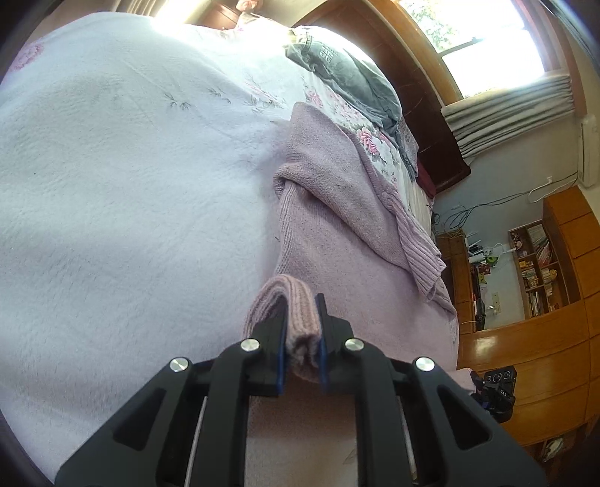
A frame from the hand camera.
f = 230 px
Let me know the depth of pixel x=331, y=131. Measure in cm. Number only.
27.7

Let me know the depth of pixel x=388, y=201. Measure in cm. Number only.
33.1

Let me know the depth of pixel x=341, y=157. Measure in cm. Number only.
27.0

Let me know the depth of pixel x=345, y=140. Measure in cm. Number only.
29.2

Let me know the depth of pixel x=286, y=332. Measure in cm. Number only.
8.7

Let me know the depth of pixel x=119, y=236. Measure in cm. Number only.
10.7

